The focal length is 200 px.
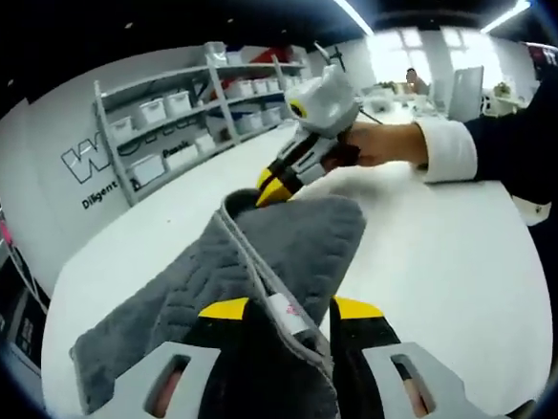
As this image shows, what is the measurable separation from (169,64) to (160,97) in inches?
25.14

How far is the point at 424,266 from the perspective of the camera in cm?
12.7

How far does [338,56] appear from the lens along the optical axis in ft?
5.406

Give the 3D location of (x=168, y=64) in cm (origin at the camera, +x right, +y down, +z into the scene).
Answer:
(-169.7, -217.3, 212.4)

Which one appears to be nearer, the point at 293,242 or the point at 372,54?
the point at 293,242

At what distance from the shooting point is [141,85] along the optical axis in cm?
151.8

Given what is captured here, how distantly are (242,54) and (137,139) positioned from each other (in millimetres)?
2701

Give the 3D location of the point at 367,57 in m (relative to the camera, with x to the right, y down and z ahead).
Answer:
(2.271, -3.996, 3.826)

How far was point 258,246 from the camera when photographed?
0.195 metres

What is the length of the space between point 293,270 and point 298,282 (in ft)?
0.041

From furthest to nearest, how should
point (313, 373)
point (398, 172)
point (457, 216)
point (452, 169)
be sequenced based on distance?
point (398, 172) > point (452, 169) > point (457, 216) > point (313, 373)

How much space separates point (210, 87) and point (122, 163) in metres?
1.800

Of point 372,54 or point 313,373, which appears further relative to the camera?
point 372,54

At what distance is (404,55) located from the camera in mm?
3204

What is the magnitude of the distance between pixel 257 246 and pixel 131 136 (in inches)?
82.97

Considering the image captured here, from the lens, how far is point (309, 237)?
184 mm

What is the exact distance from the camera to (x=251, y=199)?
282 millimetres

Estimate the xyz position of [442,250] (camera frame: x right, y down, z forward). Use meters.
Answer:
(0.142, 0.036, 0.130)

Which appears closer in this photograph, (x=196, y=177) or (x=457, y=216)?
(x=457, y=216)

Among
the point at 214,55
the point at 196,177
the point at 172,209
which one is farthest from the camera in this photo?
the point at 214,55

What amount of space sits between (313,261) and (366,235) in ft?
0.214

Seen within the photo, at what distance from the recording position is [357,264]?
0.159 m

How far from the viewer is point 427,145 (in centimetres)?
20.0
